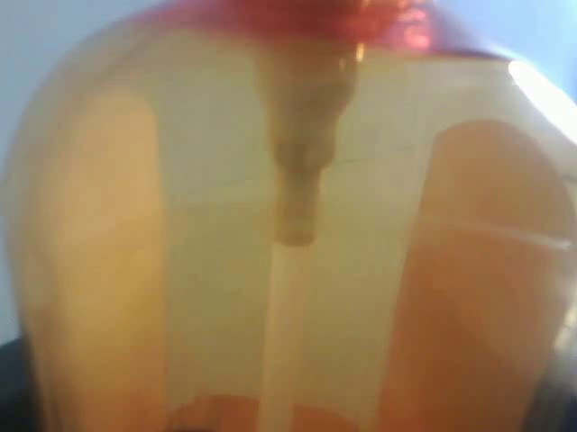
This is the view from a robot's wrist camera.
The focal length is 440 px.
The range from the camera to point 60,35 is 36.4 cm.
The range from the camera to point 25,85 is 36.2 cm.
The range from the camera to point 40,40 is 35.8 cm.
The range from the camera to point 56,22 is 36.0 cm.
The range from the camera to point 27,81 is 36.2 cm.
